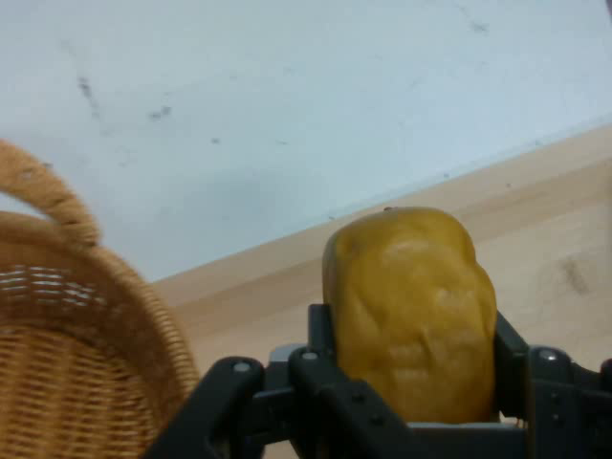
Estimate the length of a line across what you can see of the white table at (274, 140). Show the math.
Physical size: about 36.1 cm
Edges: (10, 140), (555, 140)
Size in the image = 555 - 10 = 545 px
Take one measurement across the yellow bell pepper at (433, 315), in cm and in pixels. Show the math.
Physical size: about 4.4 cm
Edges: (332, 315), (495, 315)
Size in the image = 495 - 332 = 163 px
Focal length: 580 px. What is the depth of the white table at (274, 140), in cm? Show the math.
Distance = focal length * physical size / size in the image = 580 * 36.1 / 545 = 38.4 cm
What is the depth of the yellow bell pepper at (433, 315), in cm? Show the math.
Distance = focal length * physical size / size in the image = 580 * 4.4 / 163 = 15.7 cm
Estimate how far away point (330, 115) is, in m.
0.389
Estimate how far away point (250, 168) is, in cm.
38.0
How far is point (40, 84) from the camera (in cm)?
41.1
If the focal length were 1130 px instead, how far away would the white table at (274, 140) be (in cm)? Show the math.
Distance = focal length * physical size / size in the image = 1130 * 36.1 / 545 = 74.8 cm
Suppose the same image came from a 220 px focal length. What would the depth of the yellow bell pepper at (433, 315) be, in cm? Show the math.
Distance = focal length * physical size / size in the image = 220 * 4.4 / 163 = 5.9 cm
